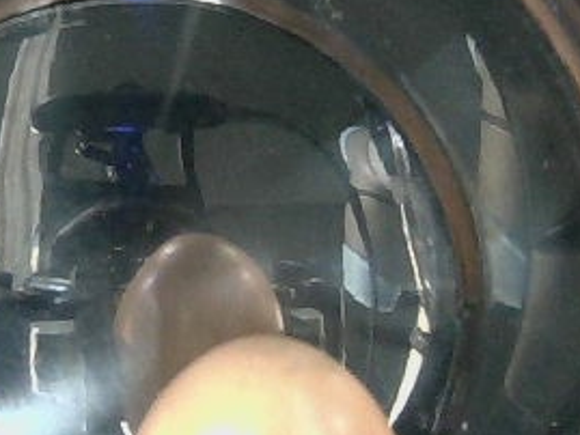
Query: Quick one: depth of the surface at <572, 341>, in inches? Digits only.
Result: 8.2
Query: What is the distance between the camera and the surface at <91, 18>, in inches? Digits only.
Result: 7.5
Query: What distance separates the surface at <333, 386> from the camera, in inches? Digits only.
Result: 5.7
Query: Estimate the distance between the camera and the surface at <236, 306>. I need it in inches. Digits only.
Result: 7.9
